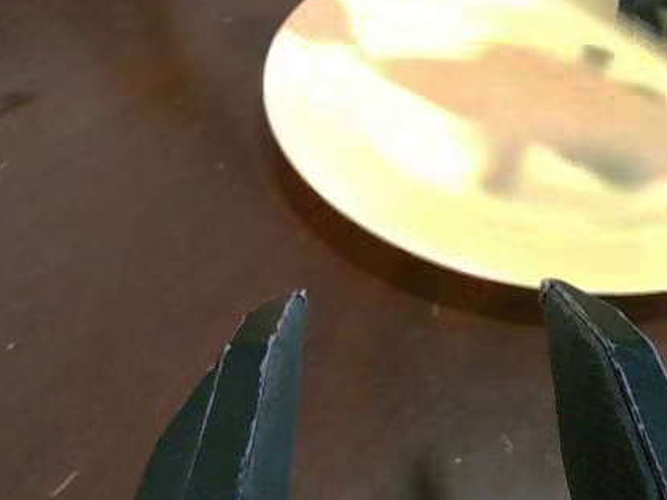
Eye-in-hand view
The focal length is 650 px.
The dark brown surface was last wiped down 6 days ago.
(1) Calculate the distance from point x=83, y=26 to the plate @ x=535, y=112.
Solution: Around 22.7 centimetres
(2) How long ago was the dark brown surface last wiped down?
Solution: 6 days ago
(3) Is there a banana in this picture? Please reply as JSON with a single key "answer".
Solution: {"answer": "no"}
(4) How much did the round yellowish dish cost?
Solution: Can't tell from the photo
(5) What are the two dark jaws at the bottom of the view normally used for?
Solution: Gripping and picking up objects
